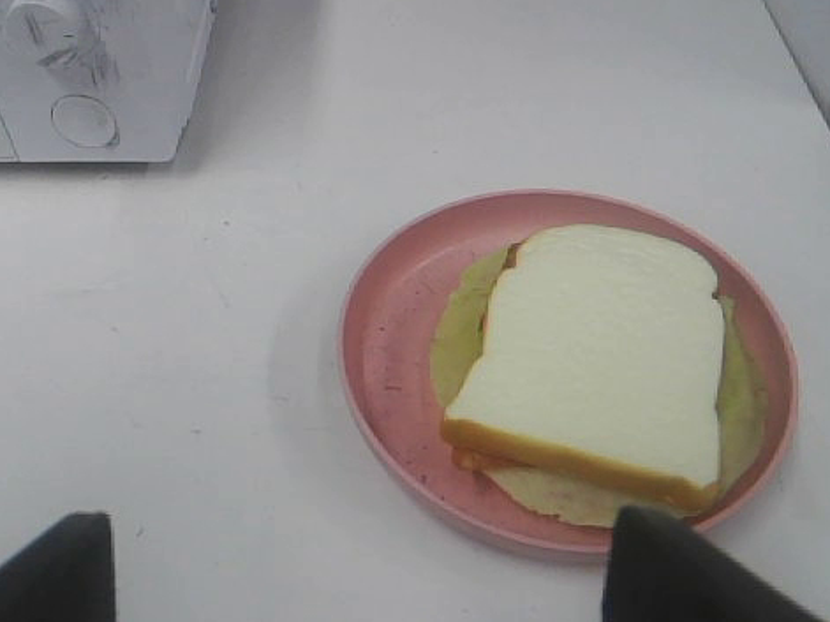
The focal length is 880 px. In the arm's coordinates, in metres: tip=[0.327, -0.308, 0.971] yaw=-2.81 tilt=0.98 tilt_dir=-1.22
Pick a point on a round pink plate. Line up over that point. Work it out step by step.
Round pink plate: pixel (386, 316)
Spot straight below the gripper: below the image
Gap right in the image: about 0.015 m
Gap up in the image: about 0.228 m
Image right, in the arm's axes = (cos(yaw), sin(yaw)) = (cos(-2.81), sin(-2.81)) = (-0.946, -0.326)
Image up, in the arm's axes = (-sin(yaw), cos(yaw)) = (0.326, -0.946)
Move = gap right * image right + gap up * image up = 0.015 * (-0.946, -0.326) + 0.228 * (0.326, -0.946) = (0.060, -0.221) m
Target = tip + move = (0.327, -0.308) + (0.060, -0.221) = (0.387, -0.529) m
Length of the move = sqrt(0.060^2 + (-0.221)^2) = 0.229 m
Lined up before moving (within 0.02 m)? 0.229 >= 0.02, so no
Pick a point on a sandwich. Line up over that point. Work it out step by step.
Sandwich: pixel (600, 356)
Spot straight below the gripper: below the image
Gap right in the image: about 0.104 m
Gap up in the image: about 0.170 m
Image right, in the arm's axes = (cos(yaw), sin(yaw)) = (cos(-2.81), sin(-2.81)) = (-0.946, -0.326)
Image up, in the arm's axes = (-sin(yaw), cos(yaw)) = (0.326, -0.946)
Move = gap right * image right + gap up * image up = 0.104 * (-0.946, -0.326) + 0.170 * (0.326, -0.946) = (-0.043, -0.195) m
Target = tip + move = (0.327, -0.308) + (-0.043, -0.195) = (0.284, -0.503) m
Length of the move = sqrt((-0.043)^2 + (-0.195)^2) = 0.200 m
Lined up before moving (within 0.02 m)? 0.200 >= 0.02, so no
